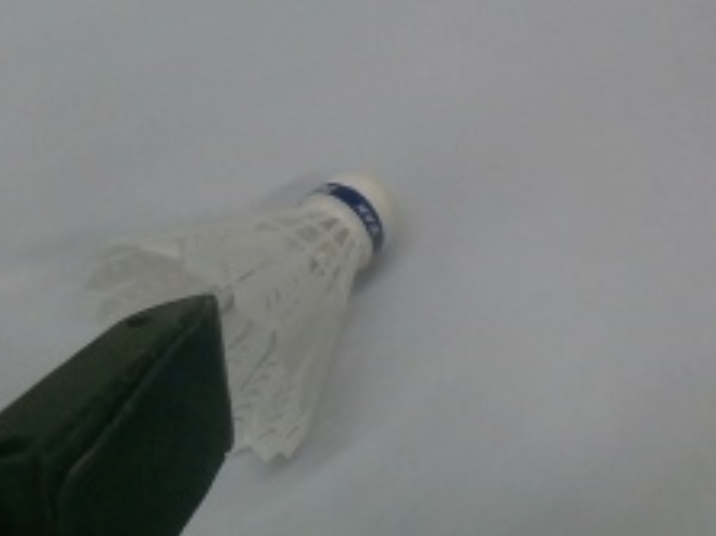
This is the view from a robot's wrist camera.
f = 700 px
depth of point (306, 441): 19 cm.
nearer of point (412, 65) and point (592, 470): Point (592, 470).
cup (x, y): Not found.
